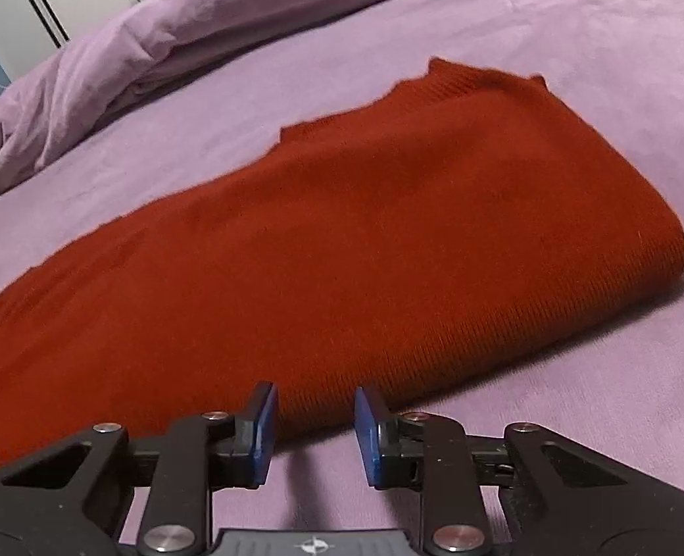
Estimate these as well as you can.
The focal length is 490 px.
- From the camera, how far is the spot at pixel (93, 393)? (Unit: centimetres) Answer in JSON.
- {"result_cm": 19.3}
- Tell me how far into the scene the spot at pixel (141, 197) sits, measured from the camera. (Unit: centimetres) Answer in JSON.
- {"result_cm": 42.7}
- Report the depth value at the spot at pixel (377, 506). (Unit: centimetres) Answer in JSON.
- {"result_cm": 13.9}
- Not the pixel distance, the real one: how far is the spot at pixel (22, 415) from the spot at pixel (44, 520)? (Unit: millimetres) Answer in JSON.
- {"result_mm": 190}
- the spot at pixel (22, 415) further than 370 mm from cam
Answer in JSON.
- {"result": false}
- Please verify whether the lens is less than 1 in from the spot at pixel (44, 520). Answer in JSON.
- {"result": false}
